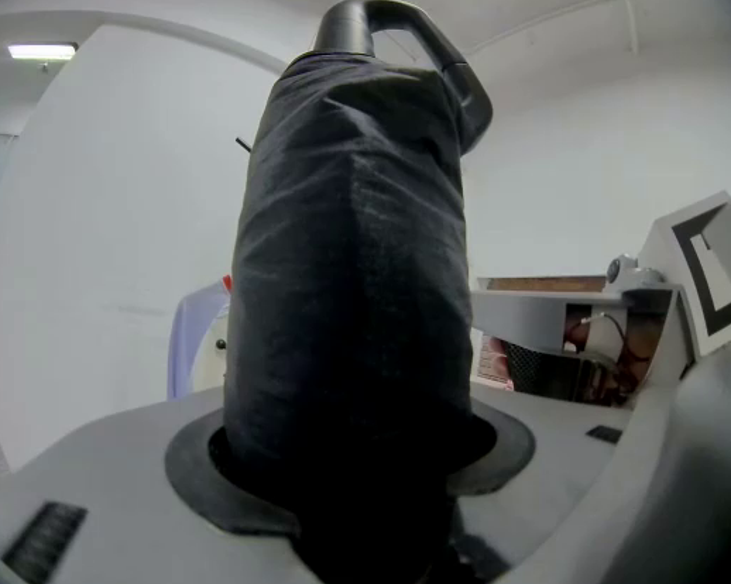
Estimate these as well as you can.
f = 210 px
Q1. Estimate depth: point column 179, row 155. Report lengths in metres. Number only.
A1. 0.504

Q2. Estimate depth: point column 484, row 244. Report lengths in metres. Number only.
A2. 1.496

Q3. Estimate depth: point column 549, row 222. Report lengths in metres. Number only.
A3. 1.217

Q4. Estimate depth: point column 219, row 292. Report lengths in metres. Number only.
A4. 0.398

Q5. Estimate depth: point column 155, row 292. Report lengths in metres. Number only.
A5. 0.516

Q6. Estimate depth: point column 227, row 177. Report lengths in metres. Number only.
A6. 0.621

